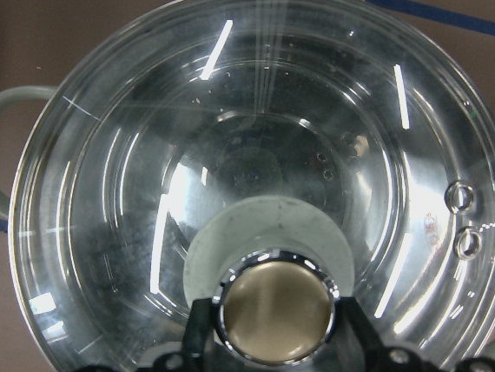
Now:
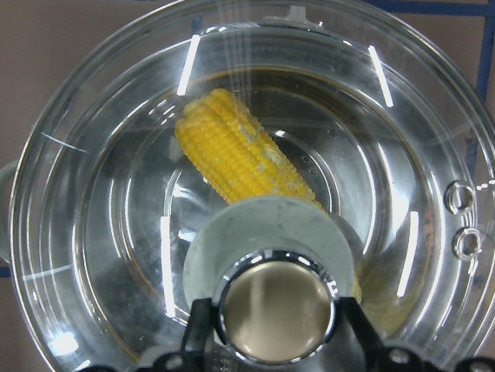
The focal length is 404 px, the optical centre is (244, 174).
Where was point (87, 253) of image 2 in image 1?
[74, 207]
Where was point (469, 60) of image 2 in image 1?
out of view
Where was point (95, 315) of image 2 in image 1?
[71, 278]
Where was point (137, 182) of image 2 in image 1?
[143, 144]
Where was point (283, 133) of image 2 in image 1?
[307, 122]
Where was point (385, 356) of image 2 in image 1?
on the gripper
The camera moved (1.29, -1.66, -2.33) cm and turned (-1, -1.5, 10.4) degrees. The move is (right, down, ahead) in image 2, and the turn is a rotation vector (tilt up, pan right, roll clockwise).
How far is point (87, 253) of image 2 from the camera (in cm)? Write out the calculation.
Match in image 1: (74, 207)
Lens distortion: small
With the camera's turn undone = (74, 207) rotated by (1, 1.5, -10.4) degrees = (95, 228)
Disparity in y = 228 − 253 = -25 px
Pixels from centre = 228 − 174 = 54 px
Depth = (focal length × move down − pixels from centre × move ahead) ÷ disparity = (404 × (-1.66) − 54 × (-2.33)) ÷ (-25) = (-670.64 − (-125.82)) ÷ (-25) = -544.82 ÷ (-25) = 21.8 cm
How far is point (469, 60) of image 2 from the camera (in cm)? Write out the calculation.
Match in image 1: out of view, so can't triangulate
Depth ≈ 33.4 cm
